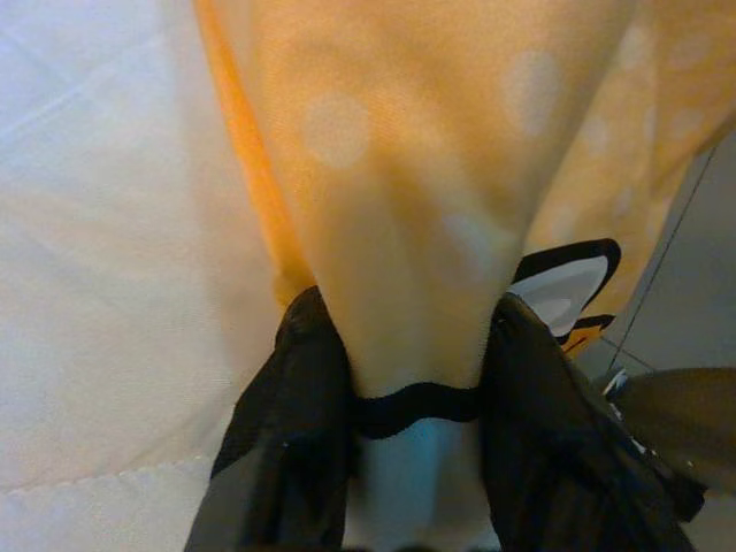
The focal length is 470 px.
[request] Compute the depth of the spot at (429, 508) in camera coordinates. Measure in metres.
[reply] 0.076 metres
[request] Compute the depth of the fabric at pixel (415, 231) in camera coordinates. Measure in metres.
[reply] 0.061 metres
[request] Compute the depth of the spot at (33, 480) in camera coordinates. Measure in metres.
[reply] 0.086 metres
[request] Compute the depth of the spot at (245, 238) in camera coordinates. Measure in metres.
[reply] 0.094 metres
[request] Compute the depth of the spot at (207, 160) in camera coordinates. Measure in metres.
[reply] 0.091 metres
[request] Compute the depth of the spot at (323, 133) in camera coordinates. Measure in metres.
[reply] 0.060 metres
